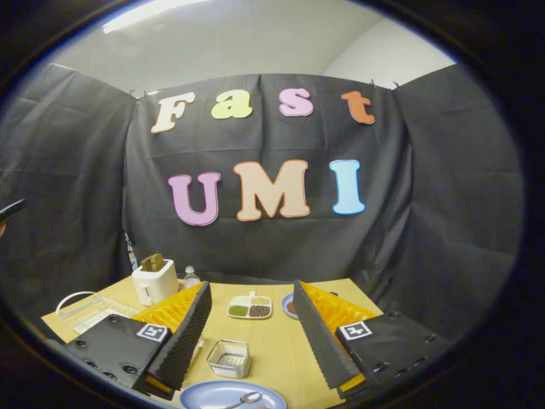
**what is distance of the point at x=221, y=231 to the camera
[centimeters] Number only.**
92.3

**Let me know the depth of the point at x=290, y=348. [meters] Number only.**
0.369

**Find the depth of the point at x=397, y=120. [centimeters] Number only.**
85.4

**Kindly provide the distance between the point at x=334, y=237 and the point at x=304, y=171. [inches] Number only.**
16.1

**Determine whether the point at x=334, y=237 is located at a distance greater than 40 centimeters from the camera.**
yes

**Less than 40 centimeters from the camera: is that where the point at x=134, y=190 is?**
no

